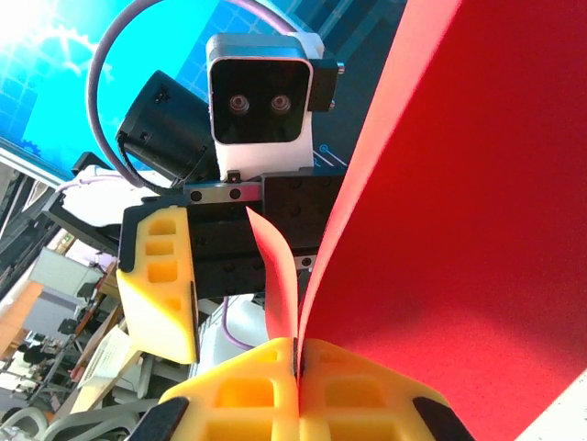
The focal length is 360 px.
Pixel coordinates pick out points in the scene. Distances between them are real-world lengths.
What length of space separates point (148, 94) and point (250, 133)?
9.2cm

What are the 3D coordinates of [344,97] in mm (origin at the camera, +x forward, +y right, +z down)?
(714, 99, -251)

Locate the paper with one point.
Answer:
(459, 230)

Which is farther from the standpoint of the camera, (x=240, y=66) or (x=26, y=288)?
(x=26, y=288)

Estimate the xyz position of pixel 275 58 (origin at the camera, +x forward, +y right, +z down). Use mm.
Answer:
(143, -8, -66)

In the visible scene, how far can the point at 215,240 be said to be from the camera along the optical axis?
0.19 m

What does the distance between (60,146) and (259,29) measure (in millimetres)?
442

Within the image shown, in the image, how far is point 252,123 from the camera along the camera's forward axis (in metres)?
0.16

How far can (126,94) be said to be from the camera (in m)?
0.63

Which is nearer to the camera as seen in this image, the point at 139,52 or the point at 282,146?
the point at 282,146

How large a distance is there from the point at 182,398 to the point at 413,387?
4.1 cm

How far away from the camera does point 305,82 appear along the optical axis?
15.3 centimetres

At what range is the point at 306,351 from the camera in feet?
0.26

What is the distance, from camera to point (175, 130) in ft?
0.74

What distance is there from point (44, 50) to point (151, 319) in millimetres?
685

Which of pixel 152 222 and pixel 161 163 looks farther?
pixel 161 163

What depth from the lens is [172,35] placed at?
0.59 metres

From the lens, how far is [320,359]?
3.05 inches
